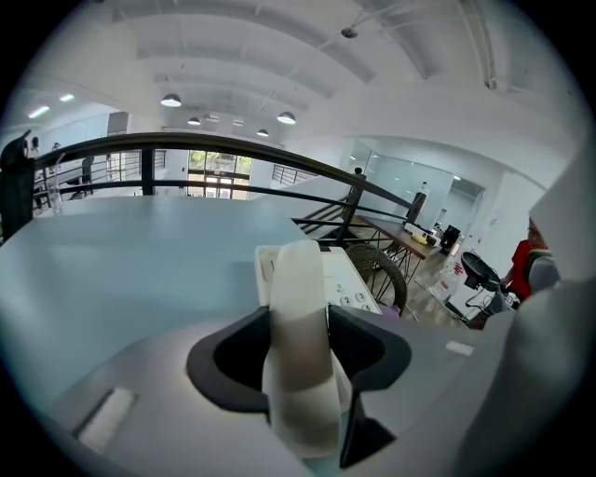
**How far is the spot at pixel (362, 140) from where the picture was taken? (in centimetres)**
336.3 cm or so.

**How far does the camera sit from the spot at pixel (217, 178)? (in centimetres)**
Its depth is about 581.8 cm.

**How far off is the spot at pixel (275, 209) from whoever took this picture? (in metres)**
Estimated at 0.624 m.

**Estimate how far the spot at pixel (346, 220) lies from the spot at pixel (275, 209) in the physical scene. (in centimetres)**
Roughly 78.5 cm.

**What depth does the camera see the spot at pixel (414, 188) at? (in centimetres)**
That's 307.3 cm.

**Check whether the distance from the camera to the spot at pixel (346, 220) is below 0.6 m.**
no

